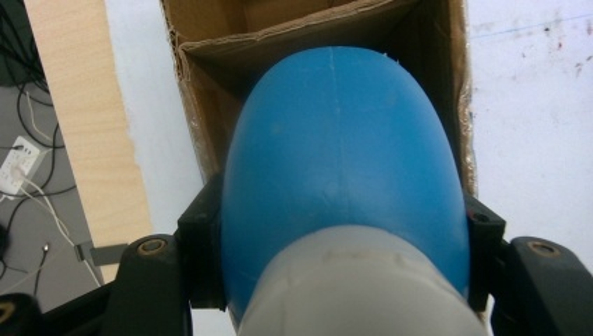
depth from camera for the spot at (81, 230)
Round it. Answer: Roughly 108 cm from the viewpoint.
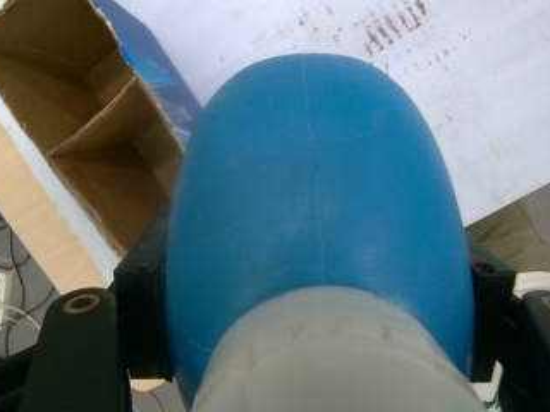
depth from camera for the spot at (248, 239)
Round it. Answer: Roughly 7 cm from the viewpoint.
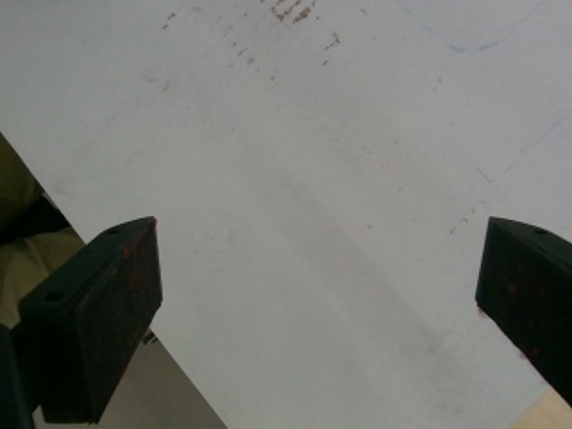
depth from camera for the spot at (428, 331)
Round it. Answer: Roughly 26 cm from the viewpoint.
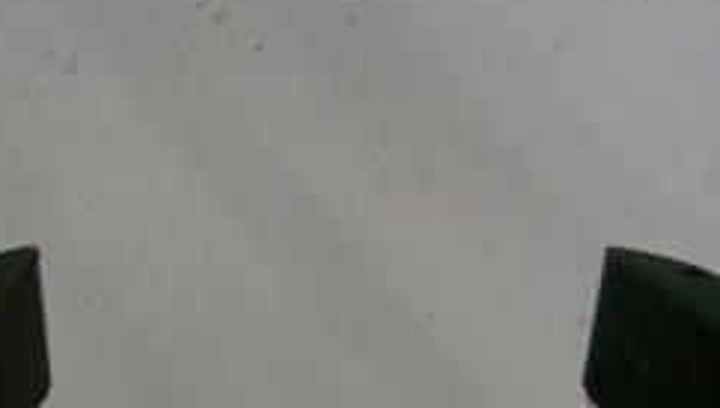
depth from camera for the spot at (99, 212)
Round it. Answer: Roughly 26 cm from the viewpoint.
